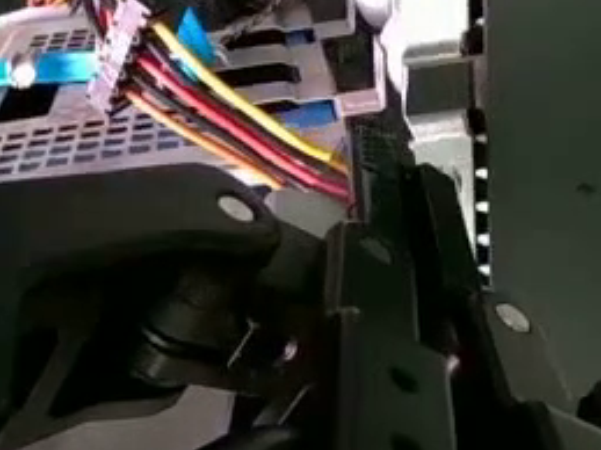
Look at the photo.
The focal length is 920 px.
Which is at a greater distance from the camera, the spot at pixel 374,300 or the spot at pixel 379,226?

The spot at pixel 379,226

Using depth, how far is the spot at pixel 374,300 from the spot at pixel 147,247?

29 mm

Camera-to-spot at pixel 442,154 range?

175 mm

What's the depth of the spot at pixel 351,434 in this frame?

82 mm

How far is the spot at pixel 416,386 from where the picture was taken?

94 mm

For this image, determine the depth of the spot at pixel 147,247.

100 mm

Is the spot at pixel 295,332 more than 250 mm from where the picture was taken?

No

